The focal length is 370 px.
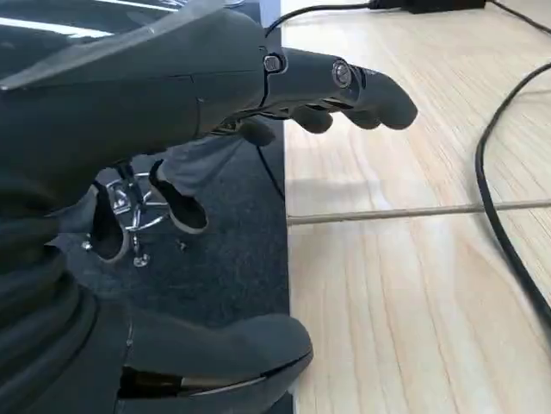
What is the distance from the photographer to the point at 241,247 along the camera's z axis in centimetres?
140.2

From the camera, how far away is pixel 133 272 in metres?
1.341

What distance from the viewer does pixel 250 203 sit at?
159.7 centimetres

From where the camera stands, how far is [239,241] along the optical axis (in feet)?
4.691

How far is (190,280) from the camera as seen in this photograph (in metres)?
1.292
